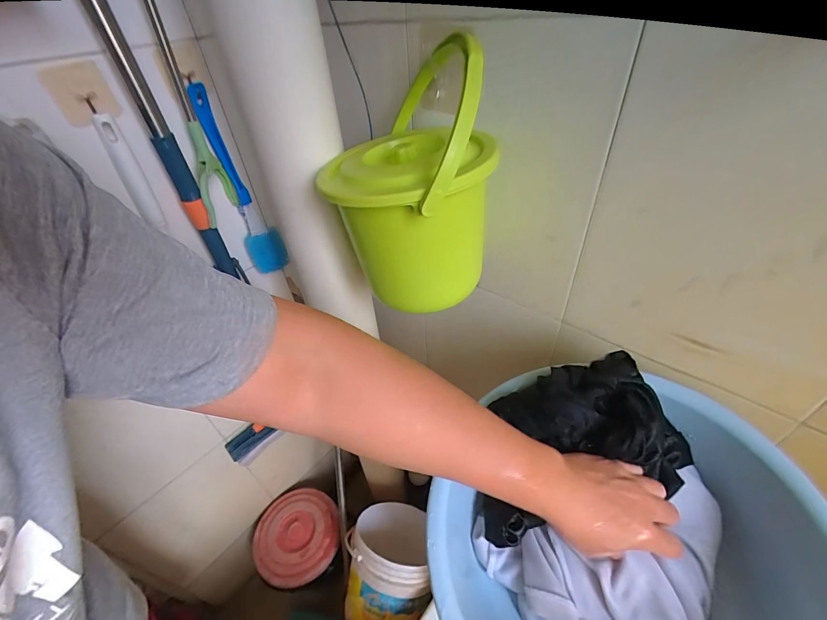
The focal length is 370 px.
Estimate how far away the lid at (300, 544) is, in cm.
89.9
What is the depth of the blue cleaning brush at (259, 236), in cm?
58.3
